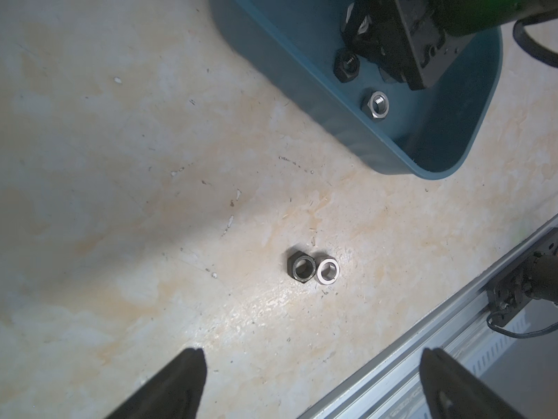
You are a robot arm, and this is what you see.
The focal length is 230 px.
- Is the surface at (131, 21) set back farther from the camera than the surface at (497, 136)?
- no
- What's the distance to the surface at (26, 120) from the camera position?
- ~16.4 cm
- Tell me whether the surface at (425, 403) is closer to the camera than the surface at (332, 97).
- no
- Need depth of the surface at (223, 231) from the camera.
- ~19.7 cm
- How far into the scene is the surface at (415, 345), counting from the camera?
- ~26.2 cm
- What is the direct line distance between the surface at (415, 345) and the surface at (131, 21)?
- ~39.0 cm
